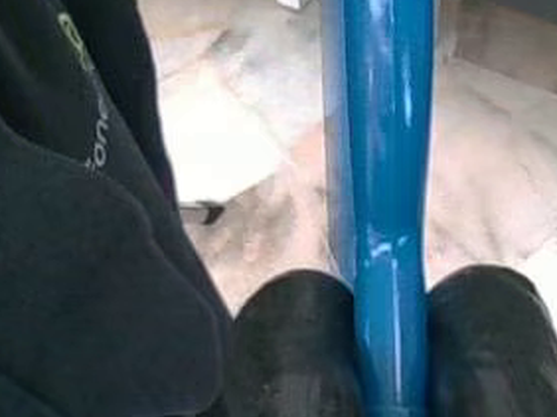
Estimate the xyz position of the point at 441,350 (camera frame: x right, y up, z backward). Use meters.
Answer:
(0.017, -0.015, -0.081)

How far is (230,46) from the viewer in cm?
106.3

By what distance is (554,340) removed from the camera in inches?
3.25

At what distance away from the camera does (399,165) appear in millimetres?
84

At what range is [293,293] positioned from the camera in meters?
0.09

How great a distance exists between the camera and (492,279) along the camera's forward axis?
92mm

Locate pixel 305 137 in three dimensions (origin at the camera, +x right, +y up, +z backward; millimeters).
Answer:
(34, 84, -971)

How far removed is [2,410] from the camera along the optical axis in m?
0.18

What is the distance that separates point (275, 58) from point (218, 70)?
7.5cm

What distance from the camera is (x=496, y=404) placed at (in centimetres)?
6.9

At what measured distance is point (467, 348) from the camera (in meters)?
0.08

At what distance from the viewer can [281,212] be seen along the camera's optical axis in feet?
3.02

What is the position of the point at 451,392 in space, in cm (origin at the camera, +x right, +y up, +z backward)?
(1.7, -1.8, -7.5)
